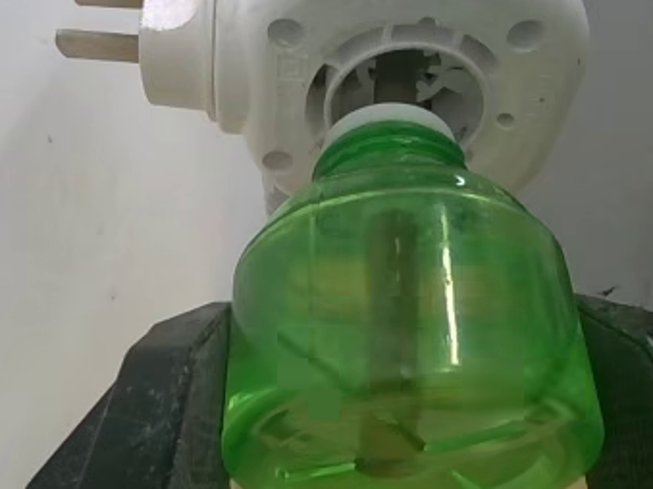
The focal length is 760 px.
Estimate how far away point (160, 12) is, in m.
0.11
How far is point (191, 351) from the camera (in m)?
0.08
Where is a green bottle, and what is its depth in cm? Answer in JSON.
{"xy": [409, 372], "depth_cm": 7.6}
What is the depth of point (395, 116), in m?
0.10
